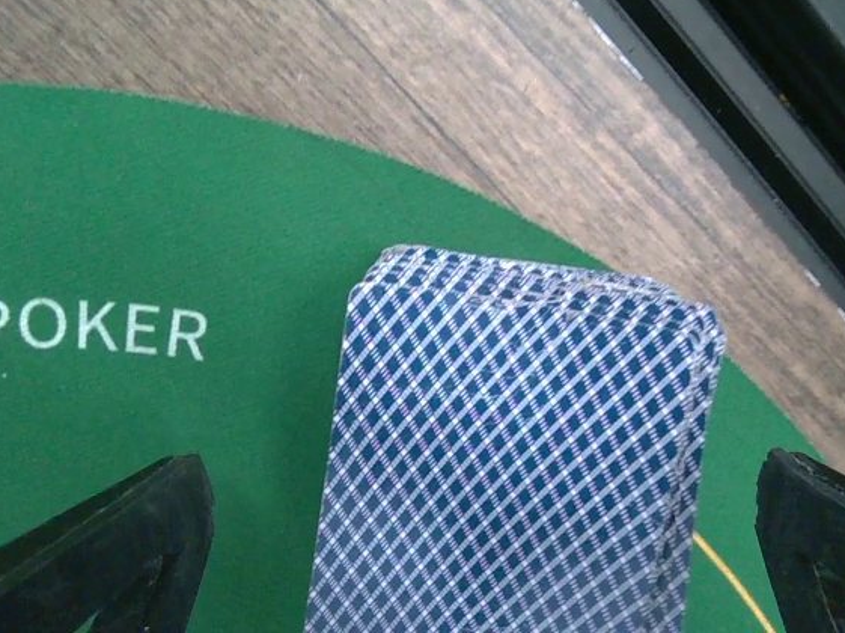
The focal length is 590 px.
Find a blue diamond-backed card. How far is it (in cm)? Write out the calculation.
Location: (524, 403)
Endpoints: (333, 435), (698, 484)
Apparent size = √((698 - 333)² + (484 - 435)²) = 368 px
Real size ≈ 6.5 cm
Depth = focal length · real size / apparent size = 590 · 6.5 / 368 = 10.4 cm
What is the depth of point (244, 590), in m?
0.13
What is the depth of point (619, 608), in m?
0.10
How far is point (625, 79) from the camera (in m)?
0.13
